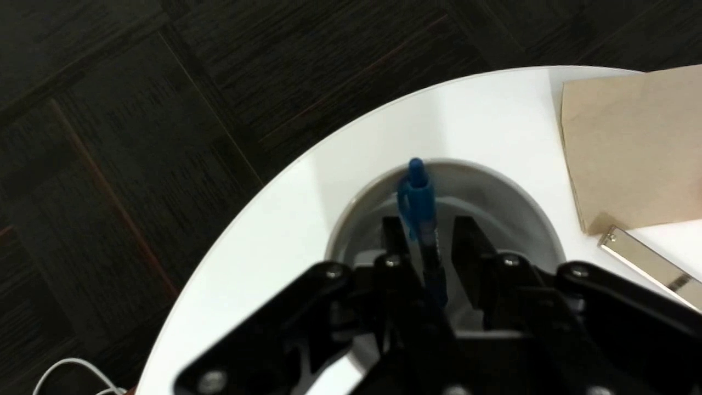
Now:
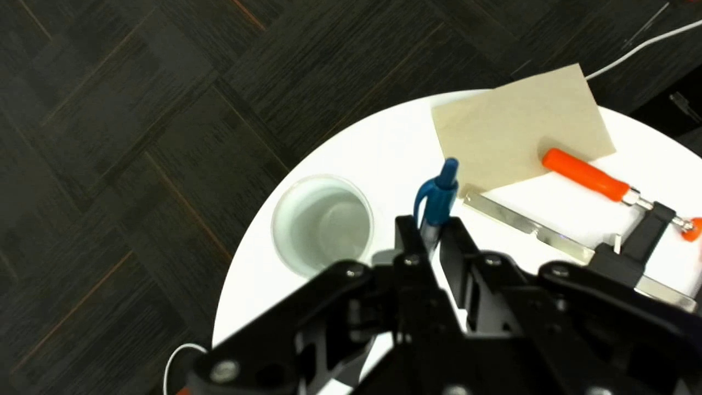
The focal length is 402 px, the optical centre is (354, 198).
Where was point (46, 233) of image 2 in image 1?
out of view
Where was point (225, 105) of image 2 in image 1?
[170, 59]
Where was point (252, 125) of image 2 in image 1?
[202, 90]
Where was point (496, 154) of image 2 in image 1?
[648, 173]
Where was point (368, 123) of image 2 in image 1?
[452, 89]
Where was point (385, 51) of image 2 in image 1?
[378, 34]
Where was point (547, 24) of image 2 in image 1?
[555, 41]
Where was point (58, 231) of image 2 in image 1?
out of view
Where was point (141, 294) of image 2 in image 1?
[15, 285]
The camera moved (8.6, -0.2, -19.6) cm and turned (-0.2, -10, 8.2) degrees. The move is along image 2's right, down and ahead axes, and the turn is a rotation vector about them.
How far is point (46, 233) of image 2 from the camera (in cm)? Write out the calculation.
Match in image 1: out of view, so can't triangulate
Depth: about 132.3 cm
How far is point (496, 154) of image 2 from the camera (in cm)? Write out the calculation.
Match in image 1: (648, 173)
Lens distortion: small
Without the rotation = (648, 173) rotated by (0.2, 10, -8.2) degrees = (764, 113)
Parallax in x = 764 - 496 = 268 px
Pixels from centre = 764 - 354 = 410 px
Depth = (focal length * move right - pixels from centre * move ahead) / parallax = (402 * 8.6 - 410 * (-19.6)) / 268 = (3457.2 - (-8036)) / 268 = 11493.2 / 268 = 42.9 cm
